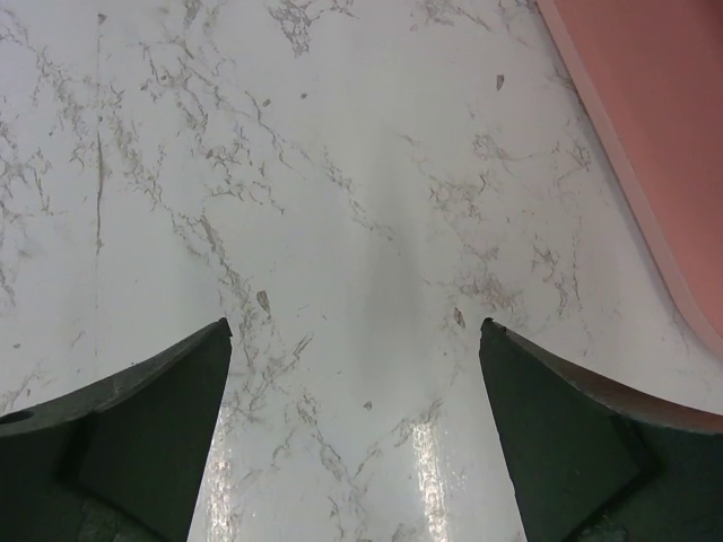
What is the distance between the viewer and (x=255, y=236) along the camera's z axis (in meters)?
0.30

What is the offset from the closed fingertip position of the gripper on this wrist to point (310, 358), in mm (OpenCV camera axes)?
(-30, 34, 134)

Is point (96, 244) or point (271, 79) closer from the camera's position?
point (96, 244)

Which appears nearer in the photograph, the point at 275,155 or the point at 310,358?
the point at 310,358

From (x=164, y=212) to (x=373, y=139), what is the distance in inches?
6.05

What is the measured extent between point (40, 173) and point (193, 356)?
11.04 inches

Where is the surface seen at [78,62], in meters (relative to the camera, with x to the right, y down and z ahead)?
(-0.210, -0.157, 0.326)

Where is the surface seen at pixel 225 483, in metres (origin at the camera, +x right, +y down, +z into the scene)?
(-0.082, 0.130, 0.269)

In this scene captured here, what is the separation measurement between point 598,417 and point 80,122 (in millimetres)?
368

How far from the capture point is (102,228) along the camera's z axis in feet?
0.99

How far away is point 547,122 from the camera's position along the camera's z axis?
12.28 inches

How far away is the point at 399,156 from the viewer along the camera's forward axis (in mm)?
308

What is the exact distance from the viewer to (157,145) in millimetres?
312

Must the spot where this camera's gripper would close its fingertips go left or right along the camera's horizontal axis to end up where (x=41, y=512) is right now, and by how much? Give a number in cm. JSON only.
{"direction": "left", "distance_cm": 4.4}

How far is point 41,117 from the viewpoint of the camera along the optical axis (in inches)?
12.52

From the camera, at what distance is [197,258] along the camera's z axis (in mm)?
296

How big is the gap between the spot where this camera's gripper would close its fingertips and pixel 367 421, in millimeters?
145

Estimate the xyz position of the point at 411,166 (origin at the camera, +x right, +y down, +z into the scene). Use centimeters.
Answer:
(3.6, -7.3, 30.7)

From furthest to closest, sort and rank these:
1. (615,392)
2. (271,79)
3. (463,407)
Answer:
(271,79), (463,407), (615,392)

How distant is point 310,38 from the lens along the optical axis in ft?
1.07

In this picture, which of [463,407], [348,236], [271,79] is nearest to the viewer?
[463,407]

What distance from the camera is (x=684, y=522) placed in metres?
0.06

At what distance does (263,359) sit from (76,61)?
26.5 cm

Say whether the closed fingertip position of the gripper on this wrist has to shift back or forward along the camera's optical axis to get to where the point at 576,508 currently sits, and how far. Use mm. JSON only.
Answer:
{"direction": "back", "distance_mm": 64}

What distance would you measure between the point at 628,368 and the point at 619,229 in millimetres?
92

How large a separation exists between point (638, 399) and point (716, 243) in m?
0.25
